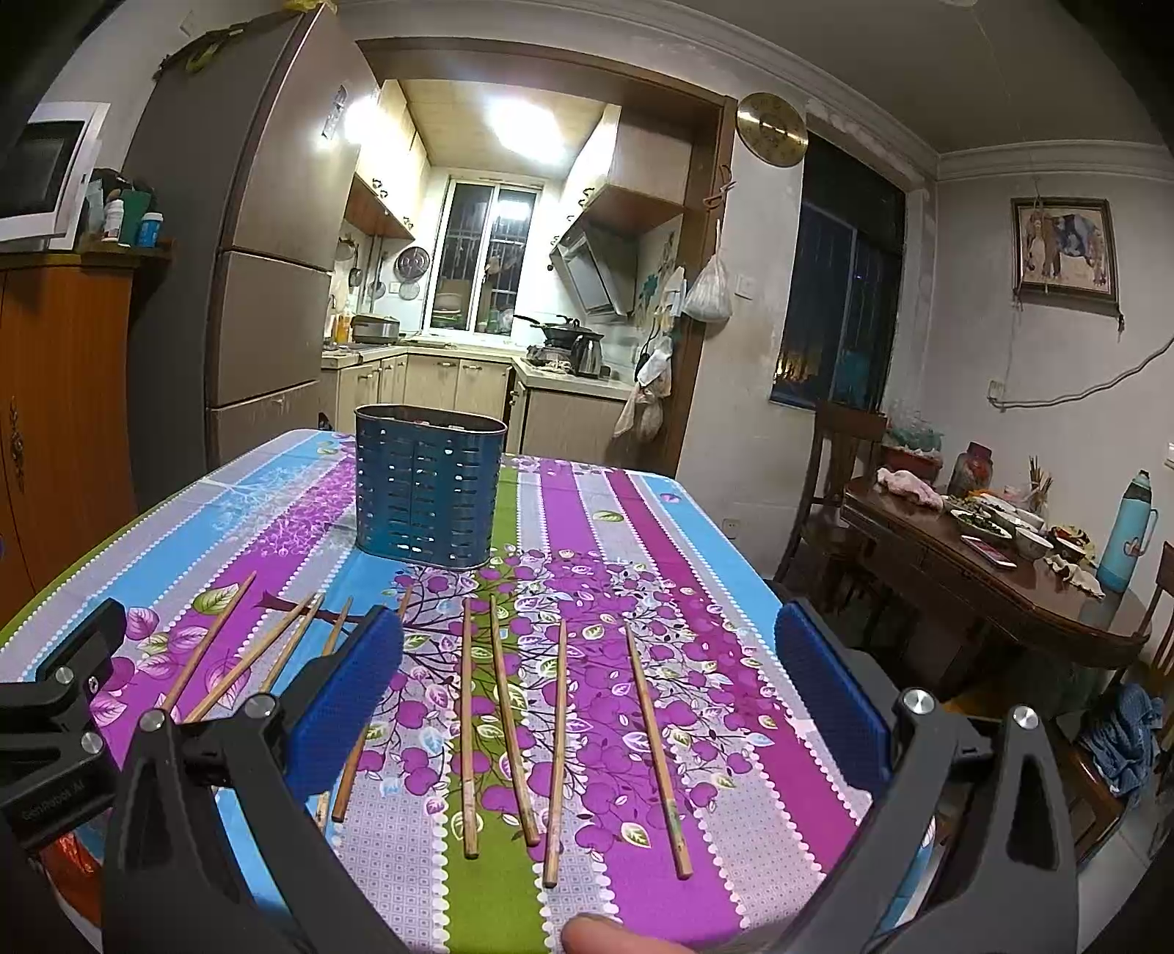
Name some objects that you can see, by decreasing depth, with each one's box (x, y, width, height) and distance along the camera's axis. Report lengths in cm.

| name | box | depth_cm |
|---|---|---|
| range hood | [551, 225, 87, 96] | 225.2 |
| electric kettle | [570, 329, 33, 49] | 216.5 |
| wooden chair | [773, 401, 114, 210] | 179.2 |
| white plastic bag | [682, 222, 51, 100] | 147.3 |
| blue metal basket | [356, 404, 150, 165] | 39.6 |
| wooden chopstick | [489, 595, 51, 253] | 18.1 |
| wooden chopstick | [624, 624, 69, 256] | 16.9 |
| wooden chopstick | [543, 620, 24, 268] | 16.3 |

